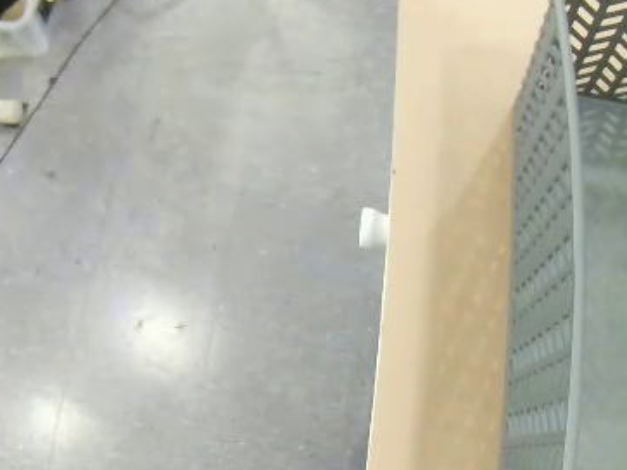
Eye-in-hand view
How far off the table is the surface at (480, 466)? It's 0.0 inches up.
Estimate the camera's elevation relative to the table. It's 13.8 inches up.
